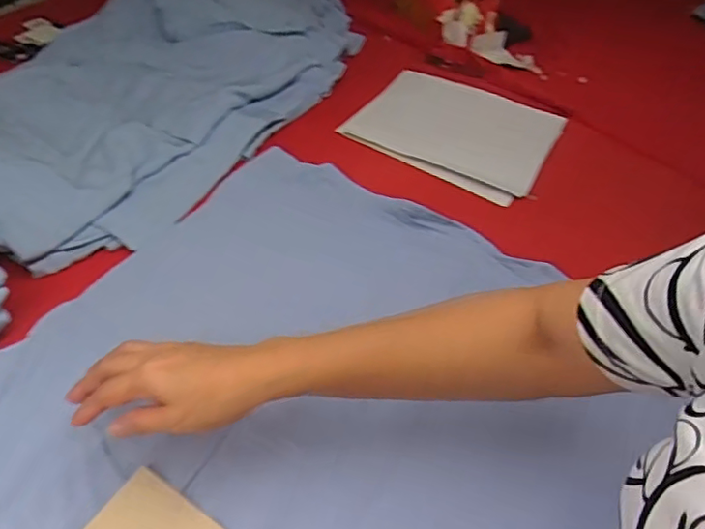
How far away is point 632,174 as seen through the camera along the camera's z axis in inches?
30.92

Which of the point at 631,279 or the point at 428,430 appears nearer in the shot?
the point at 631,279

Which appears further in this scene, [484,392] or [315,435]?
[315,435]

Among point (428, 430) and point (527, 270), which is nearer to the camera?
point (428, 430)

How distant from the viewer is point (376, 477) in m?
0.472

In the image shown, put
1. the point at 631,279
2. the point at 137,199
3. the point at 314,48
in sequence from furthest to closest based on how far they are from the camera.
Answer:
the point at 314,48
the point at 137,199
the point at 631,279

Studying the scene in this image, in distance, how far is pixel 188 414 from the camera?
401 millimetres

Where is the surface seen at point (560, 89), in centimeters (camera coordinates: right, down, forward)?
(33.2, -27.9, 93.3)

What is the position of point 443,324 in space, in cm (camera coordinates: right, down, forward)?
(6.5, 4.3, 41.8)

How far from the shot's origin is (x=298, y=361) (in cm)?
41.2

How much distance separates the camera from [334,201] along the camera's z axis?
2.282 ft

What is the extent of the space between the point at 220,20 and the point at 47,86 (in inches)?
10.96

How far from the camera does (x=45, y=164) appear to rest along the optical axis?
651 mm

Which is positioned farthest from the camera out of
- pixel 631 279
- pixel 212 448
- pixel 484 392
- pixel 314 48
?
pixel 314 48

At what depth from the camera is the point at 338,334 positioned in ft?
1.390

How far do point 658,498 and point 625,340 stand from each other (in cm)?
9.4

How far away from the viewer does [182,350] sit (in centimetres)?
41.0

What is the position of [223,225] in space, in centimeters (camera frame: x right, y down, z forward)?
(-14.3, -4.3, 64.2)

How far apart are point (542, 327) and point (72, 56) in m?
0.777

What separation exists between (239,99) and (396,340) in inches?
20.28

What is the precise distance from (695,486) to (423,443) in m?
0.252

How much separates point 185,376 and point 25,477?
0.581 ft

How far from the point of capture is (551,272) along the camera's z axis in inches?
24.76
